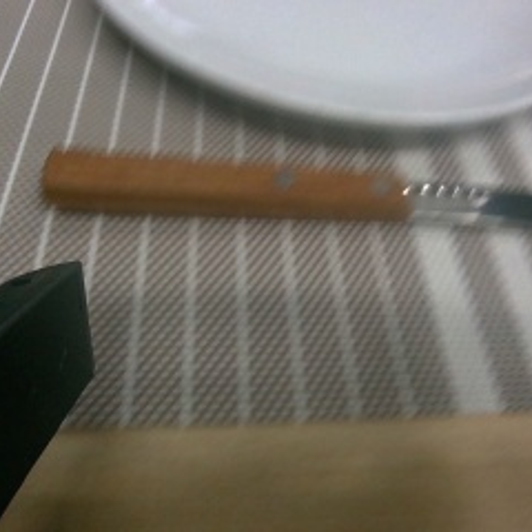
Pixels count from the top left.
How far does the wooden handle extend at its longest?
96 millimeters
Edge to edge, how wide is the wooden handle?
14 millimeters
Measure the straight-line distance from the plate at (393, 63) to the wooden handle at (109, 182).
119 millimeters
